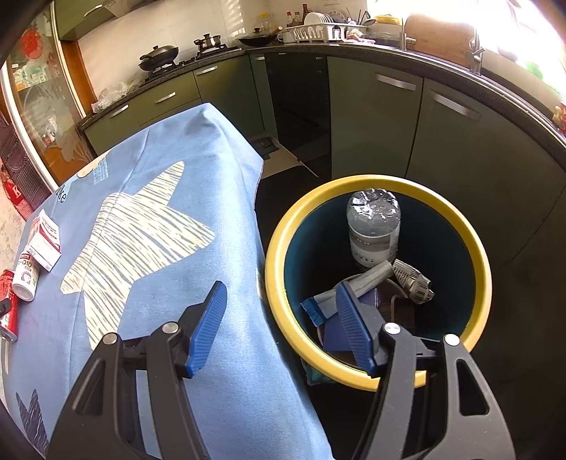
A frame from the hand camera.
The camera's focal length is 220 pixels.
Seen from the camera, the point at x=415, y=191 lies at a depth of 22.6 cm.
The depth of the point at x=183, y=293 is 13.3 cm.
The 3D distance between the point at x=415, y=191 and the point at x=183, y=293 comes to 26.5 cm.
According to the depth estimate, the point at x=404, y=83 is 38.7 cm from the camera.
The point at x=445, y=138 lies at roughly 37.3 cm from the camera.
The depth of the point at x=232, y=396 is 8.8 cm.
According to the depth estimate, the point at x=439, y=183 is 45.5 cm from the camera.
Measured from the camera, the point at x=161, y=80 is 100.7 cm away.
